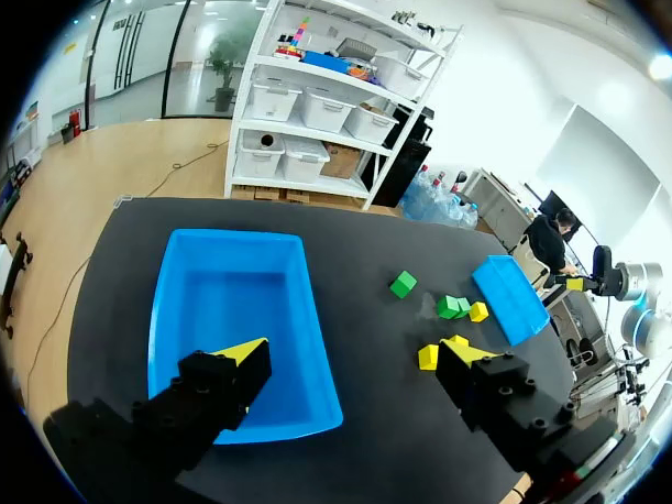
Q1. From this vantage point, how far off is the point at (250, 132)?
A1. 1.24 metres

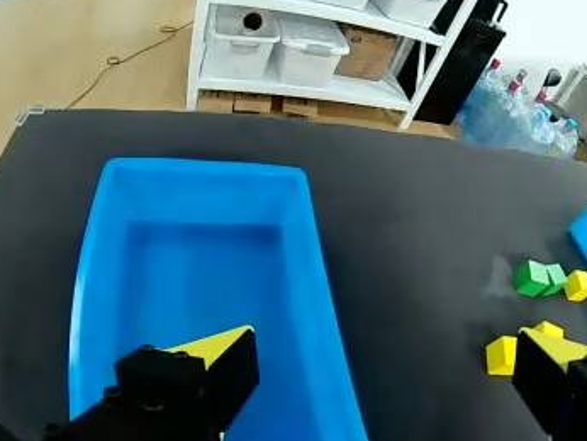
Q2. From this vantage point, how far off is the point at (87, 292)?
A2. 0.20 metres

